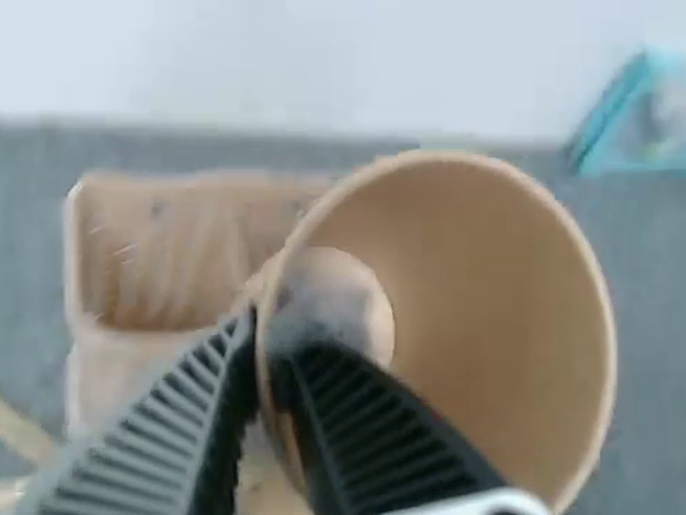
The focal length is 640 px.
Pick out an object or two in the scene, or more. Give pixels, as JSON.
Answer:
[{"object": "beige basket", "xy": [141, 261]}, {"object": "brown paper cup", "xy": [458, 314]}]

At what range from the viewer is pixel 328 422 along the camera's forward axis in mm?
103

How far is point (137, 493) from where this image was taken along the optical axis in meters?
0.09

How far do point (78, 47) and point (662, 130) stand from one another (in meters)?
0.56

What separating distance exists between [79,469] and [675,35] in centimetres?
65.9

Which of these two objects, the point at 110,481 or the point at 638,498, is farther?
the point at 638,498

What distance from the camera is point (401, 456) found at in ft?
0.31

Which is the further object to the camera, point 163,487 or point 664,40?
point 664,40

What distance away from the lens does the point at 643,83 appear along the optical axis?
2.022ft

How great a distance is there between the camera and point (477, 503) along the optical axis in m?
0.08

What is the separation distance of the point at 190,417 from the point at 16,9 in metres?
0.44

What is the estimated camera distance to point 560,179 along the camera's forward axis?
61.6cm

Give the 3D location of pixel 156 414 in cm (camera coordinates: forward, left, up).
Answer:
(9.9, 2.9, -2.4)

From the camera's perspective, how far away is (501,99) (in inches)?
24.20

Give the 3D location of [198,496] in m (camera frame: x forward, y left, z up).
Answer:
(0.088, 0.020, -0.033)

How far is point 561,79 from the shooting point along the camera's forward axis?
2.013 feet

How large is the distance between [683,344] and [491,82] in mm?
280
